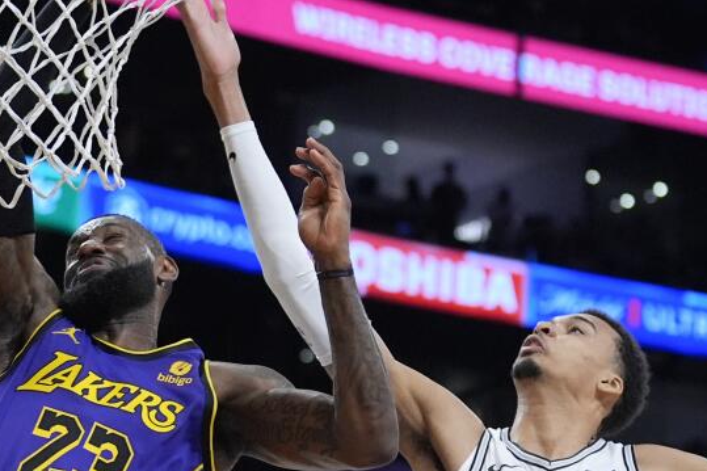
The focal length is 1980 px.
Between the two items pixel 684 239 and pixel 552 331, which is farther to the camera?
pixel 684 239

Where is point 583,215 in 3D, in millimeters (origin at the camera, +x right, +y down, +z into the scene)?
(3013, -262, 25876)

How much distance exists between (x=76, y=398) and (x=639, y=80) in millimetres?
18220

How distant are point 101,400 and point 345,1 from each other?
1631cm

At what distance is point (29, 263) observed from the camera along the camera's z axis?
14.6 feet

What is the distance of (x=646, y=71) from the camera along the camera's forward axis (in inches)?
866

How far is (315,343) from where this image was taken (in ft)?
15.3

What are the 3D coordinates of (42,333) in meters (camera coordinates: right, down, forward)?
(-0.68, 0.22, 4.37)

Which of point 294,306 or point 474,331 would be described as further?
point 474,331

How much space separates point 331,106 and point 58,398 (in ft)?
68.2

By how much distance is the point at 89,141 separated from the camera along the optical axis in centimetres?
434

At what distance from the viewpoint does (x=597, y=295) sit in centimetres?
2112

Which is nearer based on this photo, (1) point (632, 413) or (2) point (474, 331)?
(1) point (632, 413)

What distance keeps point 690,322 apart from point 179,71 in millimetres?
6384

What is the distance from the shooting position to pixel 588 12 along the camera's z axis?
2624 cm

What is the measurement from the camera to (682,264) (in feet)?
73.6

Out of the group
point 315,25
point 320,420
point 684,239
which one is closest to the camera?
point 320,420

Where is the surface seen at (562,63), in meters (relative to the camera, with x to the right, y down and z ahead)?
(2.27, -1.87, 21.53)

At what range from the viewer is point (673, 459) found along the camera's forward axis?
4.61 meters

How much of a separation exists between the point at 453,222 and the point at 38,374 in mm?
17093

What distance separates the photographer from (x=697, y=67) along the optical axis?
23.0 m

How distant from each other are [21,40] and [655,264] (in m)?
16.8

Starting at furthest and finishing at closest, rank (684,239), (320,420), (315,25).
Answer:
(684,239) > (315,25) > (320,420)
